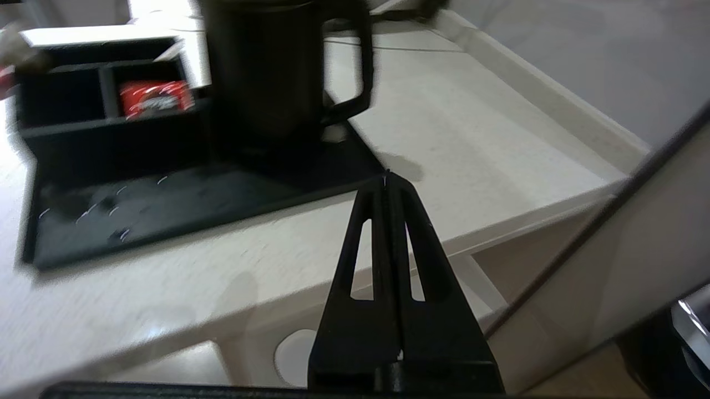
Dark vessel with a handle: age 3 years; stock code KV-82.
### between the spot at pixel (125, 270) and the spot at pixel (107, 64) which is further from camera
the spot at pixel (107, 64)

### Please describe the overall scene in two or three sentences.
A black gripper with slotted, tapered fingers is positioned in front of a pale countertop. On the countertop is a dark tray holding a large dark vessel with a handle and a divided compartment that contains a red packet. A grey wall runs behind the counter, and the image is somewhat blurred.

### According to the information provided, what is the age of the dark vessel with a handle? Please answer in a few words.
3 years

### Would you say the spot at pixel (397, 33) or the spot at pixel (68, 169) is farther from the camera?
the spot at pixel (397, 33)

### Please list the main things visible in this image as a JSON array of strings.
["black gripper", "pale countertop", "dark tray", "dark vessel with a handle", "divided compartment", "red packet", "grey wall"]

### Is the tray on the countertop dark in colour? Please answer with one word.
Yes

